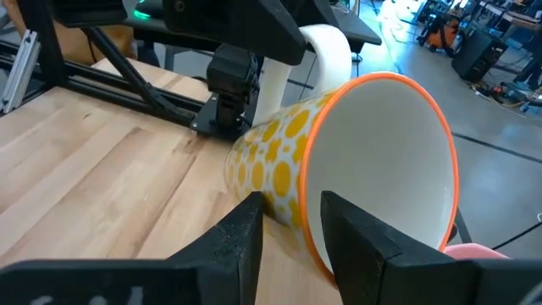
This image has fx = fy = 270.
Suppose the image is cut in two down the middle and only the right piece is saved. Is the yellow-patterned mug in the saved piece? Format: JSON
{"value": "yes"}
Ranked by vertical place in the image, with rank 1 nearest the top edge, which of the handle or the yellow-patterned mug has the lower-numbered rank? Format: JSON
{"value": "the handle"}
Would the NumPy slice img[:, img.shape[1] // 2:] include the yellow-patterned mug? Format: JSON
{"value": "yes"}
